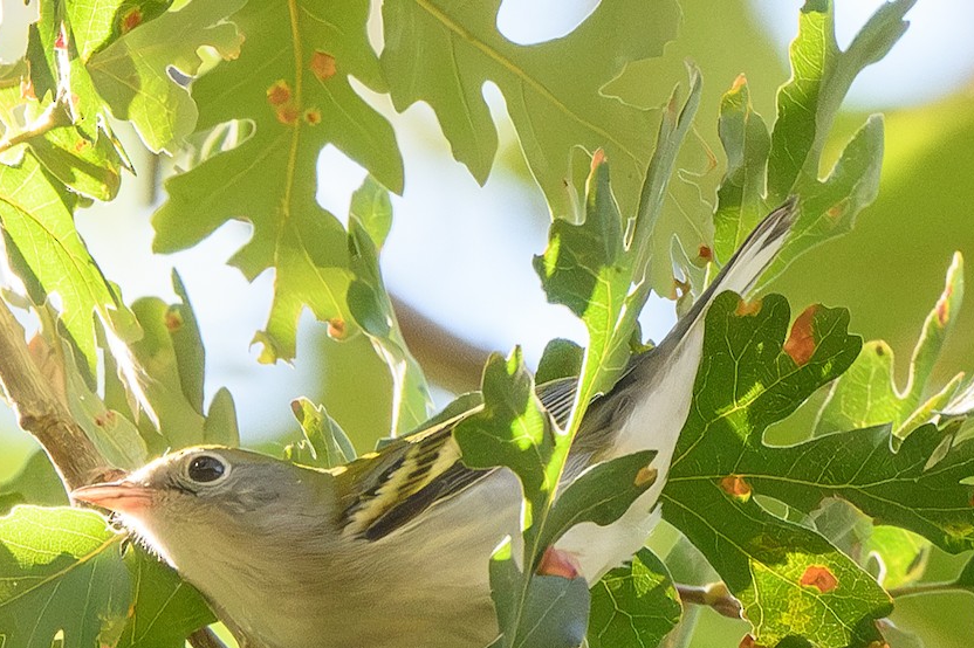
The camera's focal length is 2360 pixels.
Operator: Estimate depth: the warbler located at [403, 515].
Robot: 26.8 cm
